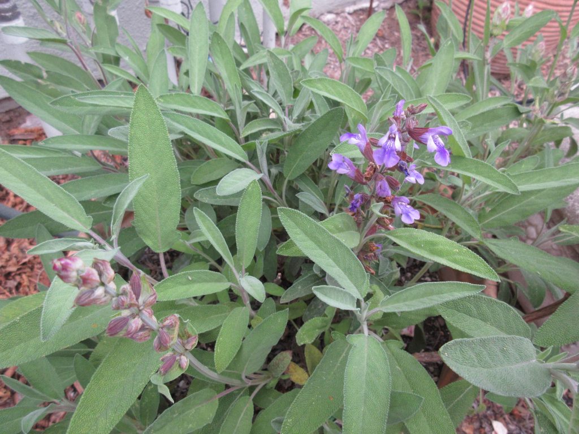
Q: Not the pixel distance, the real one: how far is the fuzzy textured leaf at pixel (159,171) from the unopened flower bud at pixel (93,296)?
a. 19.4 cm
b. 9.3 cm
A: b
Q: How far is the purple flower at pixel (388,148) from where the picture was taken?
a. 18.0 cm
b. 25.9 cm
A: b
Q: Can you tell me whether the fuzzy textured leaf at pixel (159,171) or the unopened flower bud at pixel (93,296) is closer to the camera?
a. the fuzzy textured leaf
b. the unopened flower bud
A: b
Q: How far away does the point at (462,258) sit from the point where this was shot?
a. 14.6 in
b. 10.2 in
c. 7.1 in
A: b
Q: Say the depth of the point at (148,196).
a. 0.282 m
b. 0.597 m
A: a
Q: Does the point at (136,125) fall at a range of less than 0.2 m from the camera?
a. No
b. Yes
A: a
